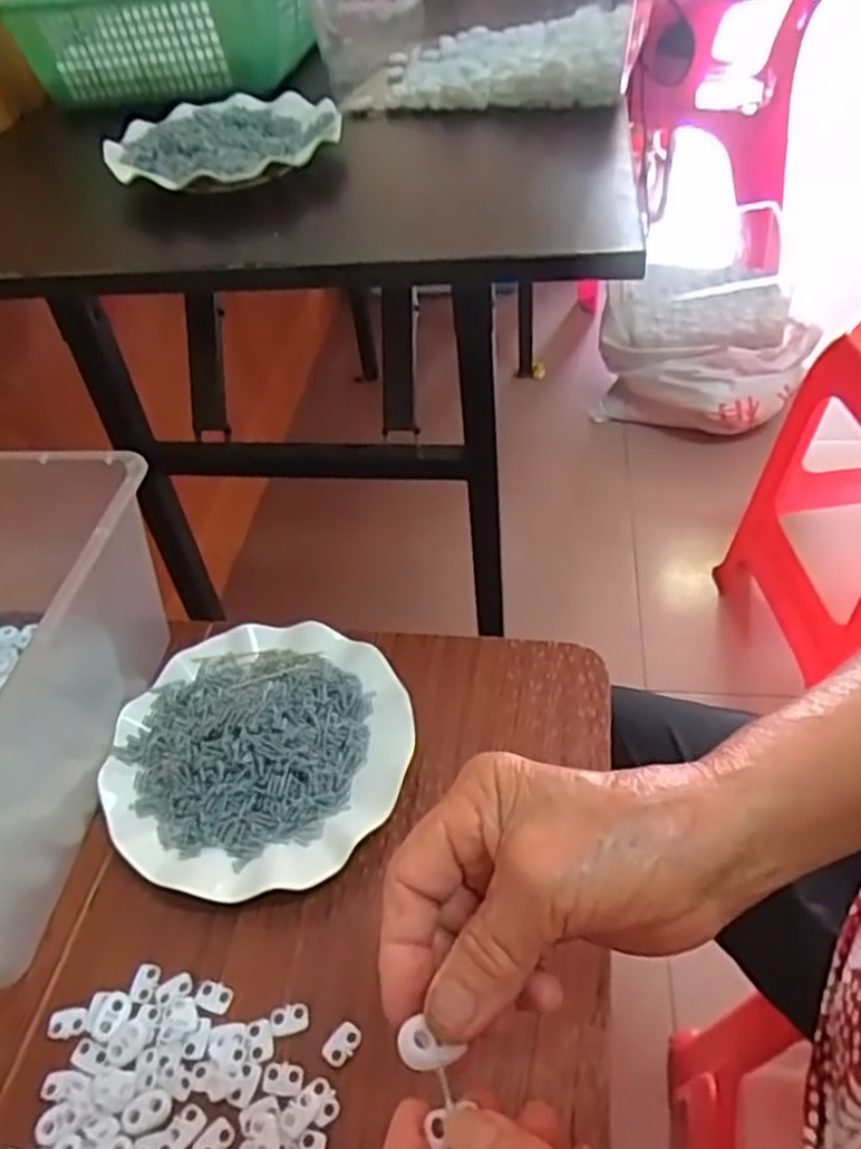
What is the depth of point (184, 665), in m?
0.465
